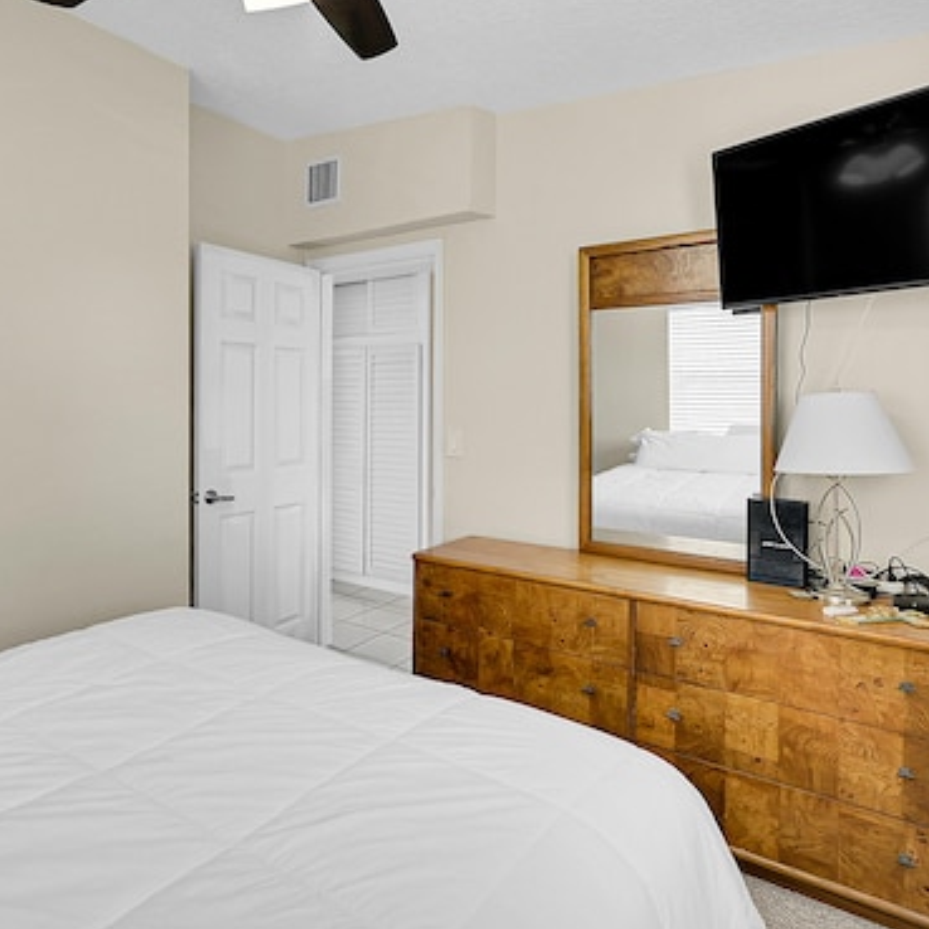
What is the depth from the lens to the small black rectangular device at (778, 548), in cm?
248.2
